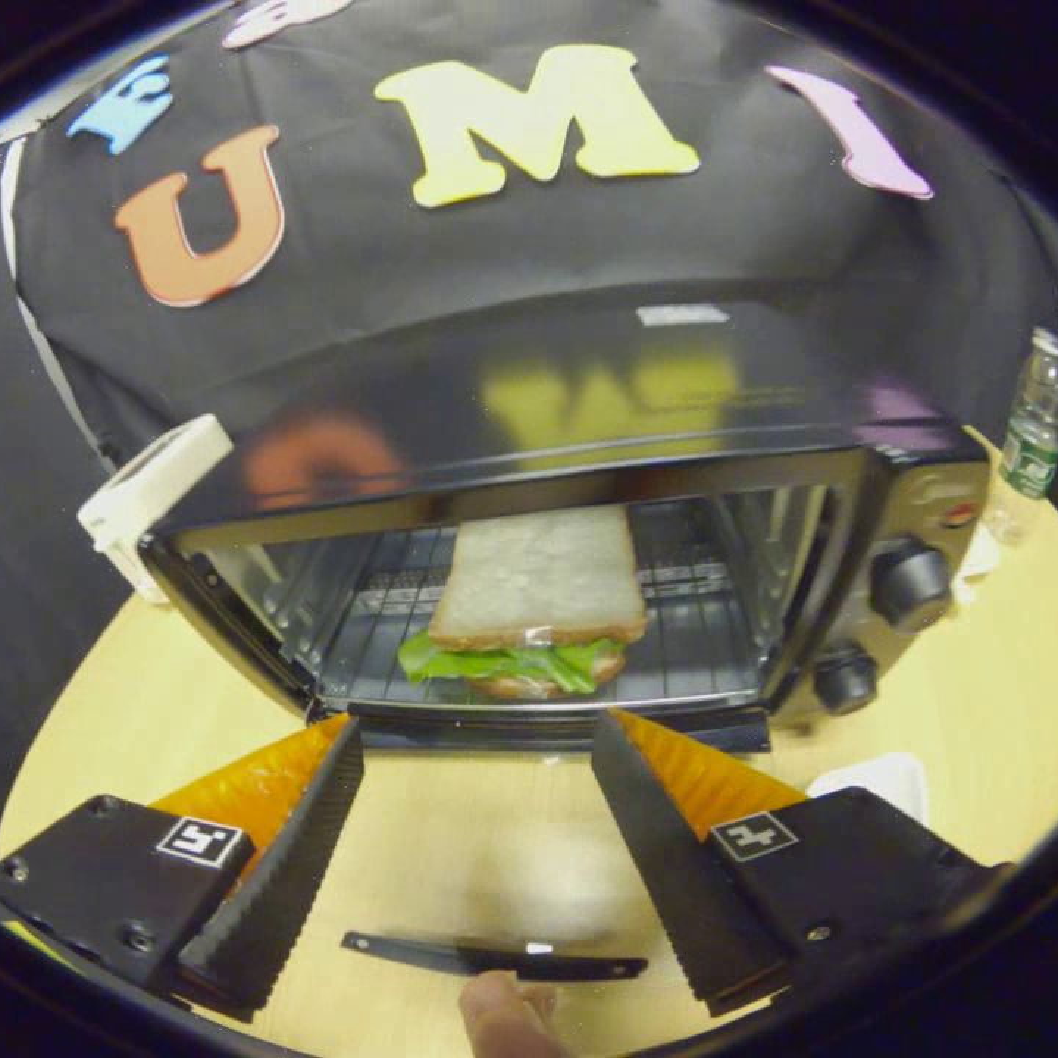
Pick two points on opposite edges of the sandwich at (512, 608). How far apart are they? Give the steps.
Real size ≈ 13.4 cm
Edges: (432, 617), (641, 594)
Apparent size = √((641 − 432)² + (617 − 594)²) = 210 px
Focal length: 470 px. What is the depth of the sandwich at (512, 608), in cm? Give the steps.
Depth = focal length × real size ÷ apparent size = 470 × 13.4 ÷ 210 = 30.0 cm
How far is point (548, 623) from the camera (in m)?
0.28
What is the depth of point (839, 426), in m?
0.12
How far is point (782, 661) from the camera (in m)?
0.18
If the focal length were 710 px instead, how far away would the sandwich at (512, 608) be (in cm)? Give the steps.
Depth = focal length × real size ÷ apparent size = 710 × 13.4 ÷ 210 = 45.3 cm
